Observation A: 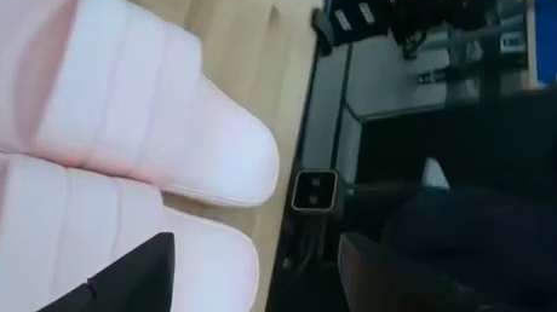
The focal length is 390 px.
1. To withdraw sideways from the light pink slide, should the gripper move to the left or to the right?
right
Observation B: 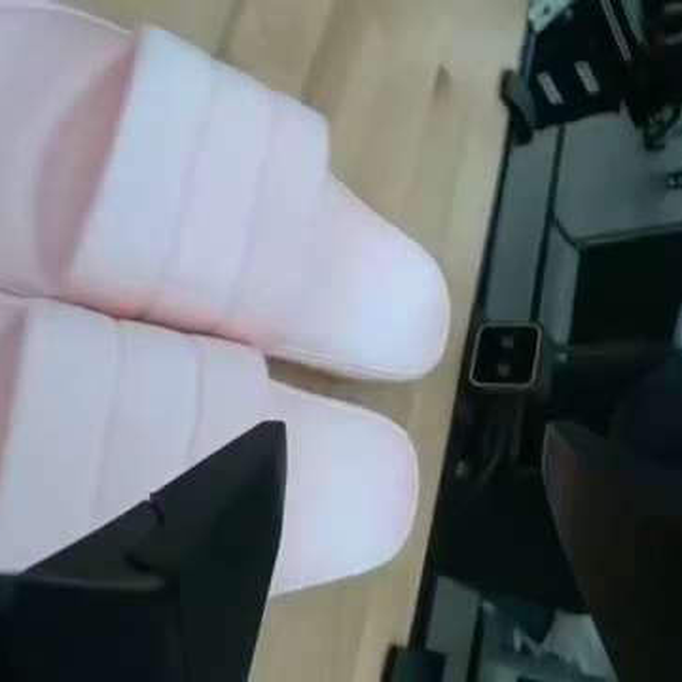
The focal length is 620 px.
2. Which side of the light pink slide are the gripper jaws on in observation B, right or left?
right
